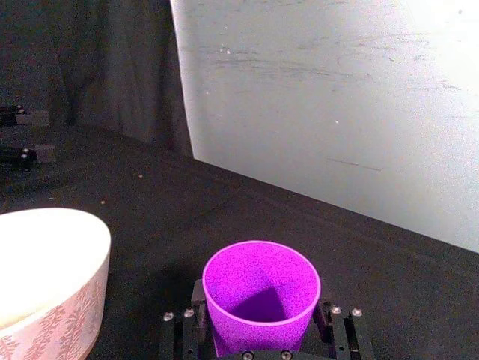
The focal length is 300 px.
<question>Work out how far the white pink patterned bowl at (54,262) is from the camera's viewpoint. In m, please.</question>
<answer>~0.240 metres</answer>
